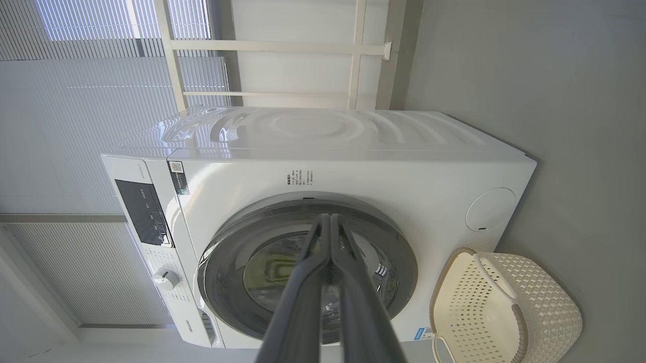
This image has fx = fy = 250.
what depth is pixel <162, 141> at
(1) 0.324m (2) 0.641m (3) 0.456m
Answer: (3)
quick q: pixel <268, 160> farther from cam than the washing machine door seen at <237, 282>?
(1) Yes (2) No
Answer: (2)
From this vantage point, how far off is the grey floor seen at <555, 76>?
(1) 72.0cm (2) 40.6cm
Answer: (2)
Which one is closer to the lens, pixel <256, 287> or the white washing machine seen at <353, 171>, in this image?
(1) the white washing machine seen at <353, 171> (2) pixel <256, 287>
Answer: (1)
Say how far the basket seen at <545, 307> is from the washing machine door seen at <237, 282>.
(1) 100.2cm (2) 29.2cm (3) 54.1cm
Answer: (3)
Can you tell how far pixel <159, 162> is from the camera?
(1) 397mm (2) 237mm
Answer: (1)
